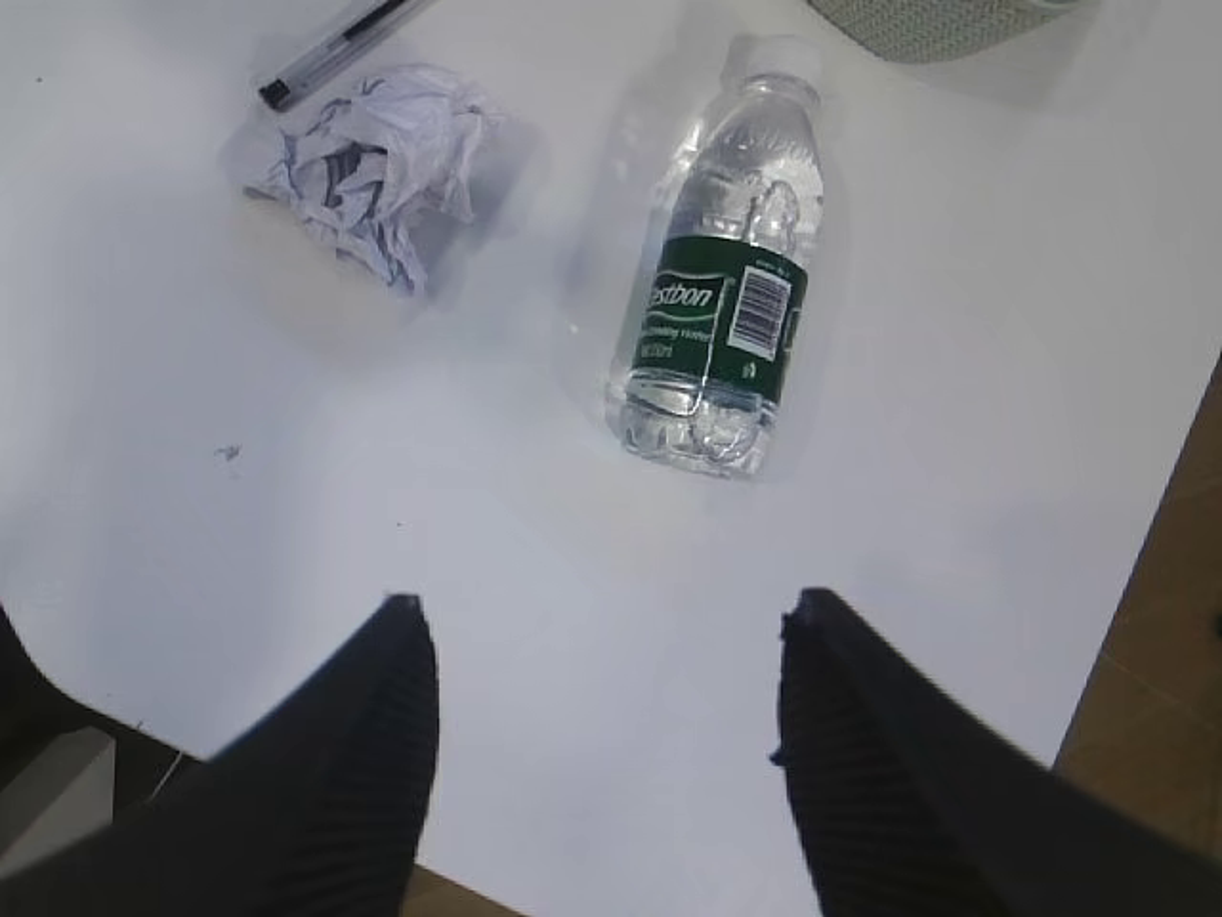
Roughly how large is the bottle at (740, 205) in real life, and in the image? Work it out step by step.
Real size ≈ 17.8 cm
Edges: (676, 464), (782, 38)
Size in the image = sqrt((782 - 676)^2 + (464 - 38)^2) = 439 px
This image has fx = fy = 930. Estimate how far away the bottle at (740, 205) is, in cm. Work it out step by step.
Distance = focal length * real size / size in the image = 930 * 17.8 / 439 = 37.7 cm
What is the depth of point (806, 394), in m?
0.419
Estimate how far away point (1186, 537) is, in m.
1.358
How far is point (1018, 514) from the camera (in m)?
0.451
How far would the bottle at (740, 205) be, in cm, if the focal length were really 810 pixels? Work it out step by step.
Distance = focal length * real size / size in the image = 810 * 17.8 / 439 = 32.8 cm
